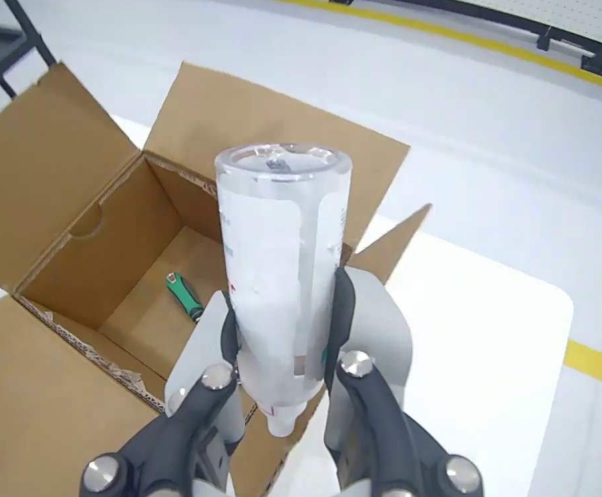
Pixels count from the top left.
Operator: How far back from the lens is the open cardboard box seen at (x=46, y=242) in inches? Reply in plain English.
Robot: Looks like 14 inches.
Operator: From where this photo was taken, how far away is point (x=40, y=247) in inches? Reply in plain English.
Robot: Somewhere near 14 inches.
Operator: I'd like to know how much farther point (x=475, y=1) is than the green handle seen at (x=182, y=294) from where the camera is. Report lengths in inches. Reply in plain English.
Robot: Depth difference is 53 inches.
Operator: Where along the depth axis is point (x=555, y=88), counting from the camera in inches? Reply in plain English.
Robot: The depth is 68 inches.
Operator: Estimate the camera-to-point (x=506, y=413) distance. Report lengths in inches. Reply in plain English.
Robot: Looks like 16 inches.
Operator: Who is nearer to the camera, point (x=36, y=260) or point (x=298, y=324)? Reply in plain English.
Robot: Point (x=298, y=324) is the nearer one.
